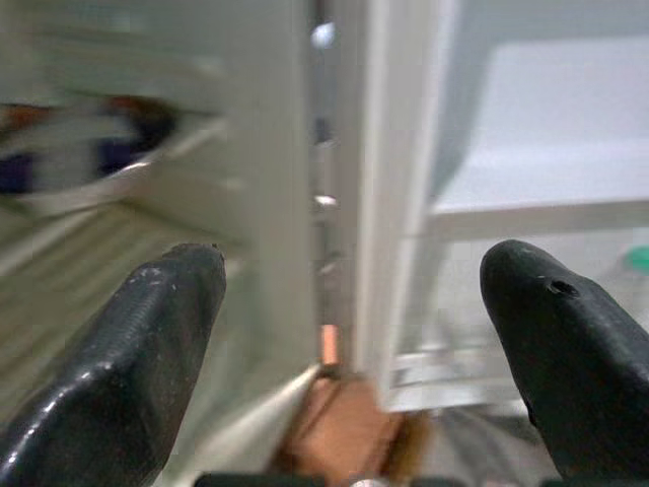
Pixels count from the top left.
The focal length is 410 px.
(1) Distance between the spot at [493, 70] and the spot at [166, 340] please
(Unit: centimeters) Roughly is fine. Format: JSON
Solution: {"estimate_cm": 35}
(2) What's the depth of the spot at [33, 316] in this frame in centimeters? Roughly is fine. Format: JSON
Solution: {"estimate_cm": 43}
(3) Where along the depth axis is the spot at [325, 302], counting from the camera in centimeters? Roughly is fine. Format: JSON
Solution: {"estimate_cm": 56}
(4) So how far away from us is the spot at [323, 291] in this picture in centimeters? Roughly is fine. Format: JSON
Solution: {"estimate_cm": 55}
(5) Say the depth of the spot at [386, 258]. (Unit: centimeters) Roughly is fine. Format: JSON
Solution: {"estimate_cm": 39}
(6) Estimate the distance between the camera and the spot at [493, 70]. (Unit: centimeters) Roughly is fine. Format: JSON
Solution: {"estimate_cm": 33}
(7) Find how much deeper the spot at [54, 194] is than the spot at [166, 340] in this image. (Unit: centimeters) Roughly is fine. Format: JSON
Solution: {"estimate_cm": 20}
